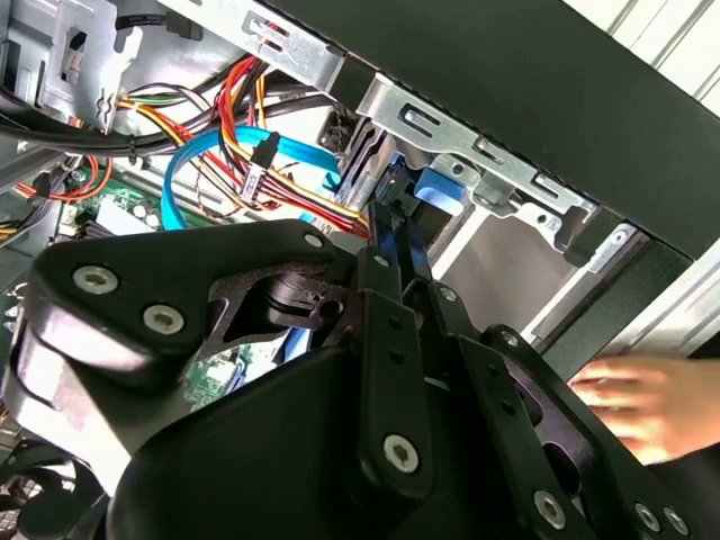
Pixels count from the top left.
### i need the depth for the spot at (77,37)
0.213 m

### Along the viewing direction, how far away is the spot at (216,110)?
0.227 m

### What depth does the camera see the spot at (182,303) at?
0.074 m

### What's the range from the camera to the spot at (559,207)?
0.140 m

